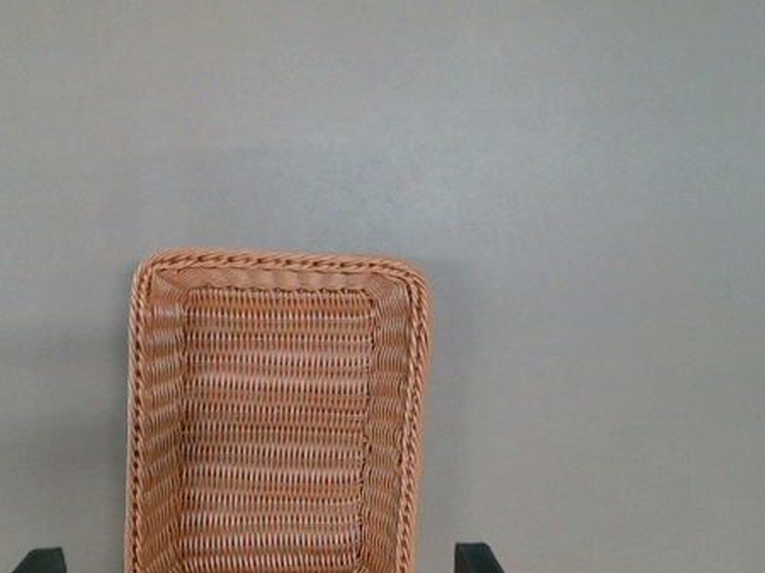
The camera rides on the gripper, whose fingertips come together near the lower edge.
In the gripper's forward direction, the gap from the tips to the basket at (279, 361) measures 42.2 cm.
